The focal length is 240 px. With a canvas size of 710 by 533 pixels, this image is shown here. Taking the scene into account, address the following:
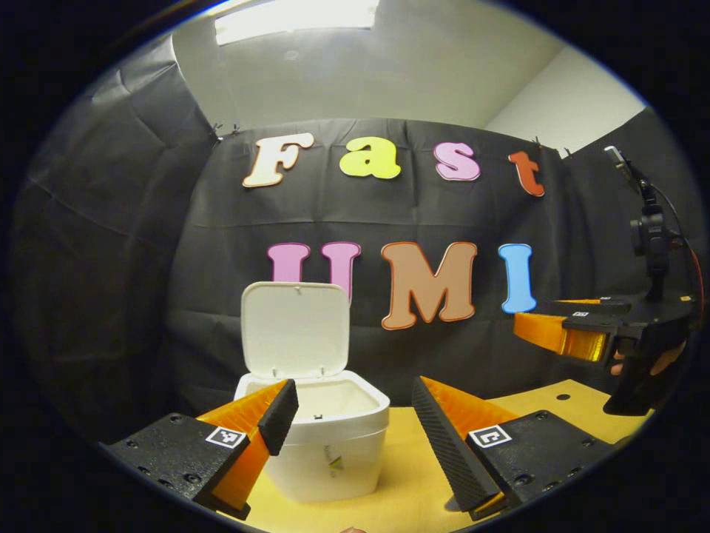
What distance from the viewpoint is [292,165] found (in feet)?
2.62

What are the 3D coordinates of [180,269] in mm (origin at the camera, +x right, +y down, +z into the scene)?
(-625, 11, 669)

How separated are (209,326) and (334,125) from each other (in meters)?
1.04

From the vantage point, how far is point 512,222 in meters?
0.69

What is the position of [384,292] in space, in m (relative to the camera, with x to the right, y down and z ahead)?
(0.089, 0.088, 0.704)

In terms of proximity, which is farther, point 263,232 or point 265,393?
point 263,232

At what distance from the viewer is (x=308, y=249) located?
2.410 ft

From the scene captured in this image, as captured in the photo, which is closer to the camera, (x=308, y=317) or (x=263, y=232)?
(x=308, y=317)

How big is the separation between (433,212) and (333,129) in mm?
596

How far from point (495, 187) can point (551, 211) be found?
0.26 m

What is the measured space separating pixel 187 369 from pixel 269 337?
0.60 m

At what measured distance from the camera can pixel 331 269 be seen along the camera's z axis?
722mm

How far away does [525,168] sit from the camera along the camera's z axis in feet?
2.28

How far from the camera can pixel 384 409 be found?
24.9 cm

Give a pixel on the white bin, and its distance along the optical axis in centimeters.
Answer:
(328, 443), 21.6 centimeters

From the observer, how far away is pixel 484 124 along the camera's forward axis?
4.899 feet

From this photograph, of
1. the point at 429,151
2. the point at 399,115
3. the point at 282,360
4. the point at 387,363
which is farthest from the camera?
the point at 399,115

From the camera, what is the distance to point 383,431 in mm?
251
